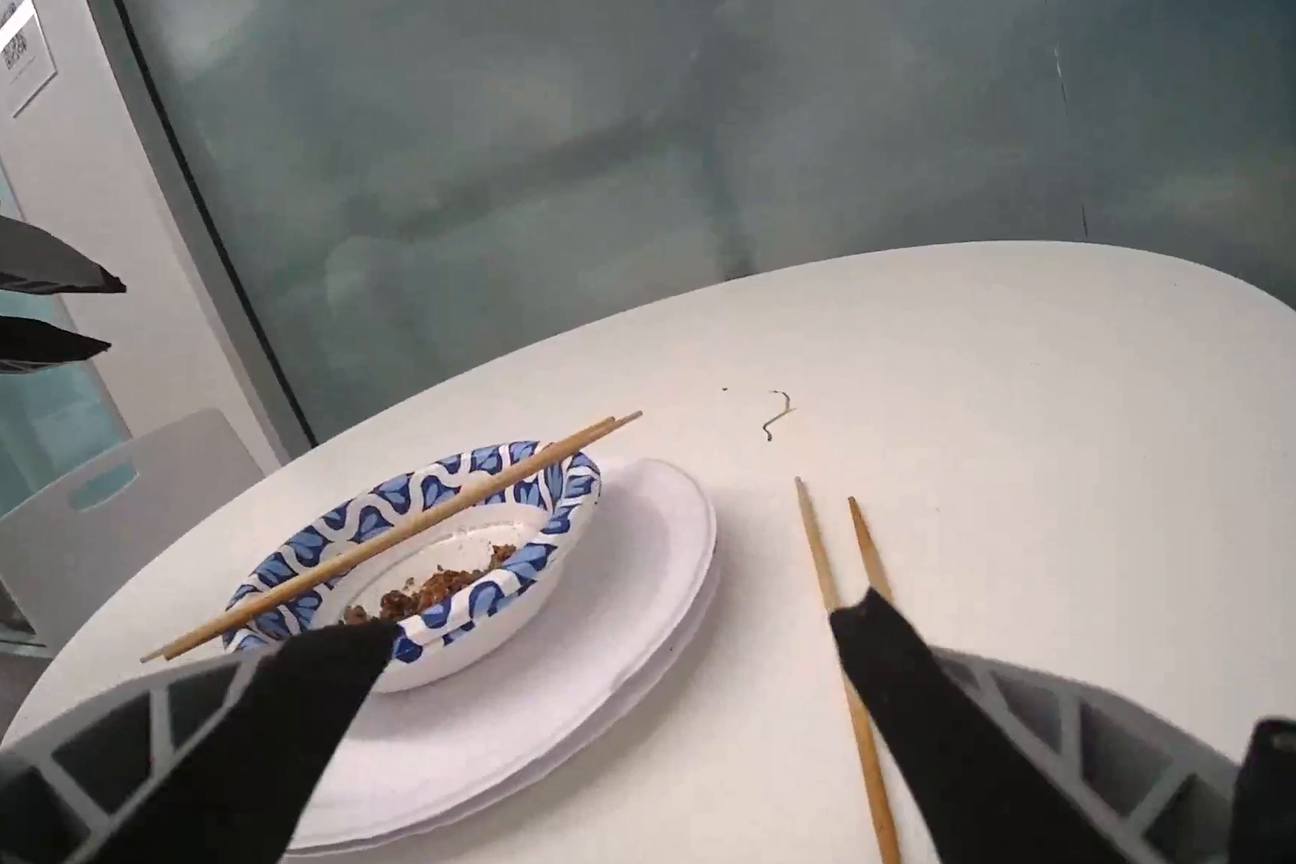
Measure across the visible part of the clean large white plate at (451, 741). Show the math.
Real size ≈ 18.5 cm
Edges: (344, 846), (710, 504)
Apparent size = √((710 − 344)² + (846 − 504)²) = 501 px
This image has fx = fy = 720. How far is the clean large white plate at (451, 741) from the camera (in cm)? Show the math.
Depth = focal length × real size / apparent size = 720 × 18.5 / 501 = 26.6 cm
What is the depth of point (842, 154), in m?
0.877
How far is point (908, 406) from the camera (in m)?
0.409
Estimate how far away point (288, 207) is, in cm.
121.6
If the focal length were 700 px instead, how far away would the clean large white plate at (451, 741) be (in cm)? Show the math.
Depth = focal length × real size / apparent size = 700 × 18.5 / 501 = 25.8 cm
